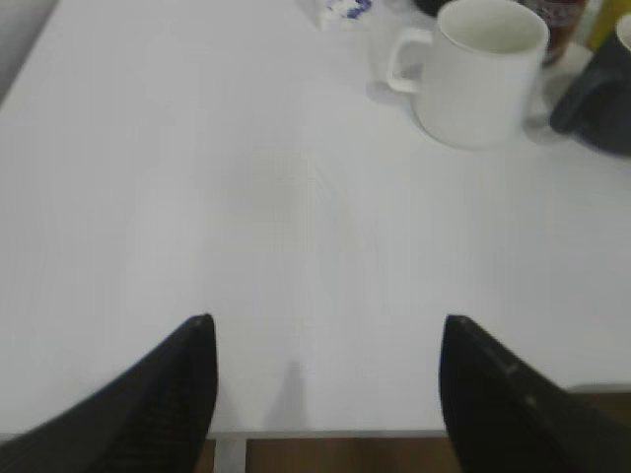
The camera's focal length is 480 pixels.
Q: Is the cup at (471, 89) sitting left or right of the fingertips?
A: right
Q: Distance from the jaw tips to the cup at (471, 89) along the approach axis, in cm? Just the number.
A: 27.8
